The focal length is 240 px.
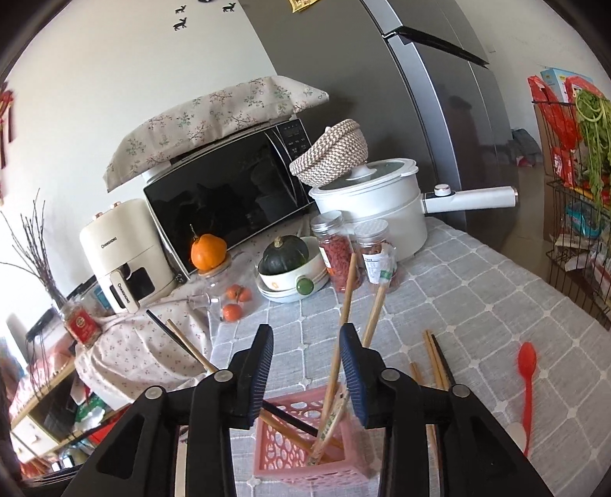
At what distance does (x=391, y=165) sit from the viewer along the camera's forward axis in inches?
18.22

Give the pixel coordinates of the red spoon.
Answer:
[526, 389]

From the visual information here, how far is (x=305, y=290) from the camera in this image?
0.402 m

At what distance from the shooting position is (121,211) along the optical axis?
47.7 cm

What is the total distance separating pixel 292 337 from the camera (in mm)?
383

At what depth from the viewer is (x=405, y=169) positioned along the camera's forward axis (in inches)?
15.07

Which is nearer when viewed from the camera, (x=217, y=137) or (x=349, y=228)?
(x=349, y=228)

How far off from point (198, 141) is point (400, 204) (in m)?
0.446

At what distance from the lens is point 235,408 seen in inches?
2.44

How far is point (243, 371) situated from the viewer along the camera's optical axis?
0.251 ft

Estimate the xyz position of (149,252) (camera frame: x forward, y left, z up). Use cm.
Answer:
(53.7, 41.2, -0.2)

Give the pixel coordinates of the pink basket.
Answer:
(306, 454)

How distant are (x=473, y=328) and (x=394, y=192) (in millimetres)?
252

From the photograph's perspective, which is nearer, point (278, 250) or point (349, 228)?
point (349, 228)

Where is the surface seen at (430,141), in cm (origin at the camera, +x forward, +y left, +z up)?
(49.1, -30.5, 27.1)

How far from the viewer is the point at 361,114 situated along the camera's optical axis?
0.623 metres

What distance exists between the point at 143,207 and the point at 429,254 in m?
0.721

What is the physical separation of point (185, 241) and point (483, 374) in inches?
23.78

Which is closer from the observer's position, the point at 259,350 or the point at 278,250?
the point at 259,350
